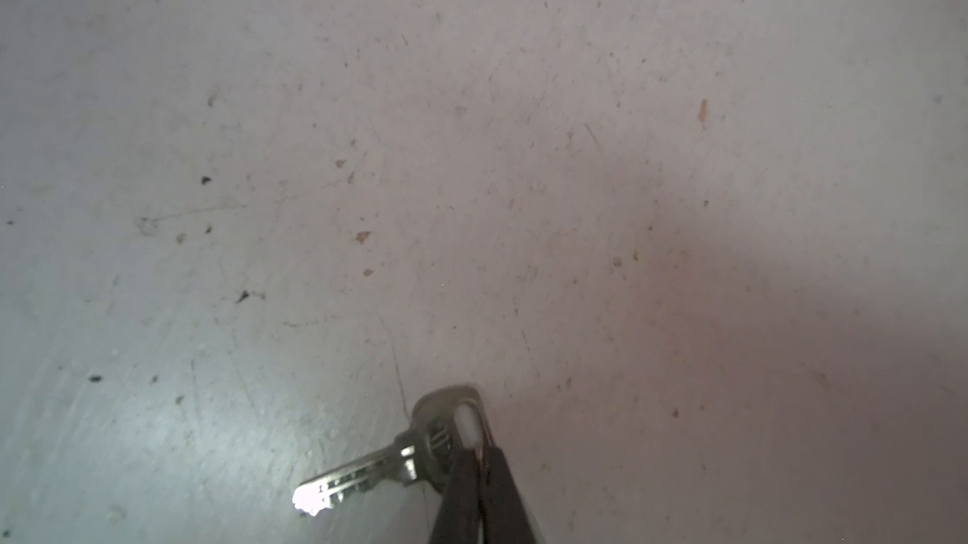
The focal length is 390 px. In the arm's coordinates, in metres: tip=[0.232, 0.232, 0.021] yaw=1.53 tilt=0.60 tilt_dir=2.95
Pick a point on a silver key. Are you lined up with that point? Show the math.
Silver key: pixel (417, 458)
Where the gripper would land if lowered vertically: (465, 450)
Error right in the image ≈ -0.013 m
Error up in the image ≈ -0.002 m
Image right, in the arm's axes = (cos(yaw), sin(yaw)) = (cos(1.53), sin(1.53)) = (0.041, 0.999)
Image up, in the arm's axes = (-sin(yaw), cos(yaw)) = (-0.999, 0.041)
Move = error right * image right + error up * image up = -0.013 * (0.041, 0.999) + (-0.002) * (-0.999, 0.041) = (0.001, -0.013) m
Target = tip + move = (0.232, 0.232) + (0.001, -0.013) = (0.233, 0.219) m
Distance to move = sqrt(0.001^2 + (-0.013)^2) = 0.013 m
Lined up (within 0.02 m)? 0.013 < 0.02, so yes
